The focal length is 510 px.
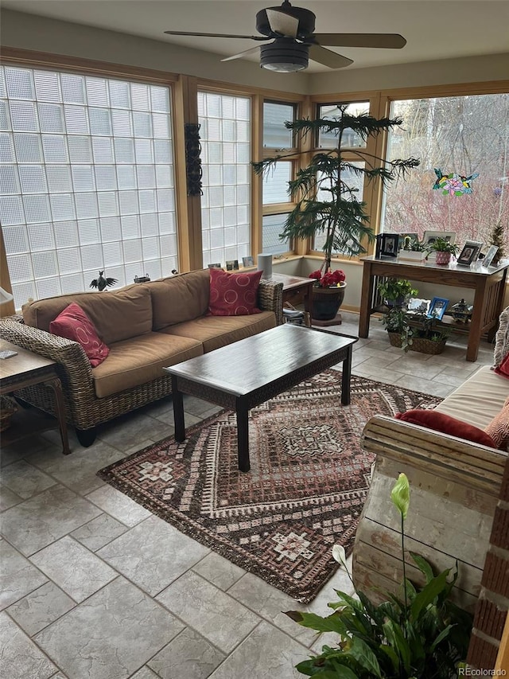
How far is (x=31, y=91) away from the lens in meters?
3.57

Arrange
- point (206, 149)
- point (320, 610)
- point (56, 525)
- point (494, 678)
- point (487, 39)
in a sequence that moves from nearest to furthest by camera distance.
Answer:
1. point (494, 678)
2. point (320, 610)
3. point (56, 525)
4. point (487, 39)
5. point (206, 149)

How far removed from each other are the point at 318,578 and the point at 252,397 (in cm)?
99

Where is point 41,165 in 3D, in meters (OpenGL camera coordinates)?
(-1.54, 1.25, -3.71)

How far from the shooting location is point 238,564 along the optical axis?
2.19 meters

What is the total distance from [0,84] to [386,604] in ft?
12.3

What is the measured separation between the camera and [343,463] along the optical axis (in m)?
2.93

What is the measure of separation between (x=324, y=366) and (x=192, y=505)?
127cm

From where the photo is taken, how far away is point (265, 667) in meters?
1.73

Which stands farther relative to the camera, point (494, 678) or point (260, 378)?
point (260, 378)

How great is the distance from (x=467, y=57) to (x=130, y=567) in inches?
196

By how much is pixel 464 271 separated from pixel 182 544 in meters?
3.35

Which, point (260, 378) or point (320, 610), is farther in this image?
point (260, 378)

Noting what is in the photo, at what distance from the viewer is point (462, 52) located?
4504 millimetres

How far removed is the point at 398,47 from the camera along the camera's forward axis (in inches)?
103

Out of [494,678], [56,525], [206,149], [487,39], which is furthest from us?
[206,149]

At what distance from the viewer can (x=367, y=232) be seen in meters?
5.03

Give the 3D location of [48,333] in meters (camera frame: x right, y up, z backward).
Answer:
(-1.27, 0.04, -3.16)

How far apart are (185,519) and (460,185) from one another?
4260 mm

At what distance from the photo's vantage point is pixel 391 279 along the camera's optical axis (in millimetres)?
5215

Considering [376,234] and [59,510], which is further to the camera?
[376,234]

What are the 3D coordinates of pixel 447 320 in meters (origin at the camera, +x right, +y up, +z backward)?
(1.90, 0.19, -5.05)

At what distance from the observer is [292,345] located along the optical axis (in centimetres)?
347
